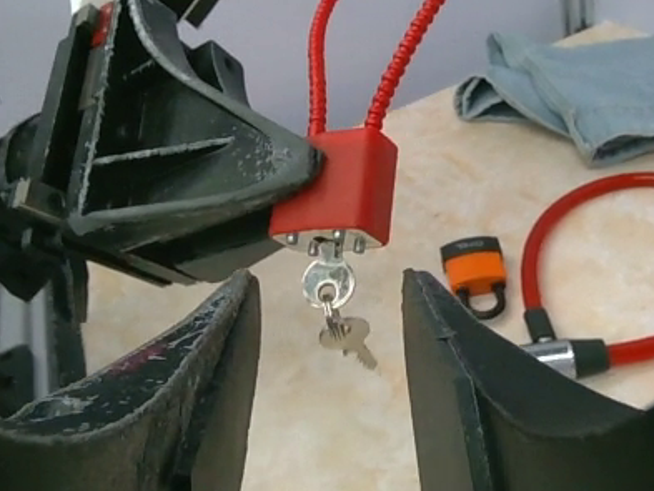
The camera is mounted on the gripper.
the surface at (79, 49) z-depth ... 0.238 m
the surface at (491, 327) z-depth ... 0.457 m
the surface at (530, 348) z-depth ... 0.406 m
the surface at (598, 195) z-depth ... 0.538 m
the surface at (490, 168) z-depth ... 0.610 m
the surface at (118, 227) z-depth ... 0.201 m
